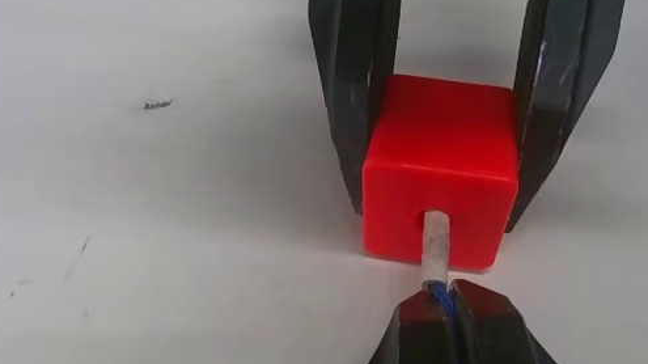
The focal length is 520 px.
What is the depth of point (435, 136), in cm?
10.0
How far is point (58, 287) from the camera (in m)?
0.106
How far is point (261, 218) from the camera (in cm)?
11.8
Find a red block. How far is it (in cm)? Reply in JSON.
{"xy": [443, 149], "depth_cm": 9.8}
